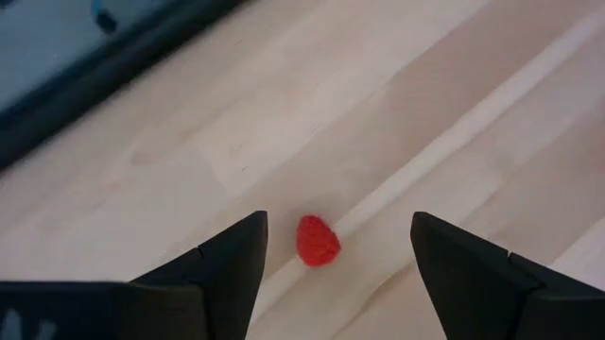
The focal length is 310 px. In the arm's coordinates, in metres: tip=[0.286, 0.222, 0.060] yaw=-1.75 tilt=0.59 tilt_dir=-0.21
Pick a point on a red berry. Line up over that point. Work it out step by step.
Red berry: at (318, 240)
Spot straight below the gripper: (322, 233)
Gap right in the picture: about -0.002 m
Gap up in the picture: about -0.004 m
Picture right, in the arm's axes = (cos(yaw), sin(yaw)) = (cos(-1.75), sin(-1.75)) = (-0.178, -0.984)
Picture up, in the arm's axes = (-sin(yaw), cos(yaw)) = (0.984, -0.178)
Move = gap right * picture right + gap up * picture up = -0.002 * (-0.178, -0.984) + (-0.004) * (0.984, -0.178) = (-0.004, 0.003) m
Target = tip + move = (0.286, 0.222) + (-0.004, 0.003) = (0.282, 0.225) m
Length of the move = sqrt((-0.004)^2 + 0.003^2) = 0.005 m
Lined up to begin with (within 0.02 m)? 0.005 < 0.02, so yes
